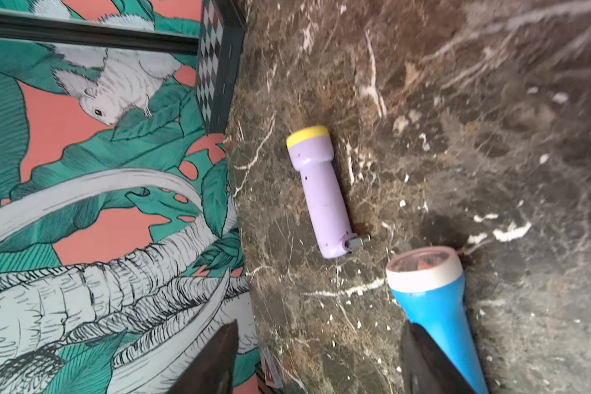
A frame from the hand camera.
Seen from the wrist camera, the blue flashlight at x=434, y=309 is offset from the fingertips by 3 inches to the right.
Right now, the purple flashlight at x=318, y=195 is 7 inches from the gripper tips.
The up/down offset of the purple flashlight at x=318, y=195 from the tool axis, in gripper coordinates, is 2 inches down.
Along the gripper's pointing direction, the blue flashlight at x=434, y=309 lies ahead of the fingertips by 2 inches.
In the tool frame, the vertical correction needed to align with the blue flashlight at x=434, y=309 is 2 inches down.
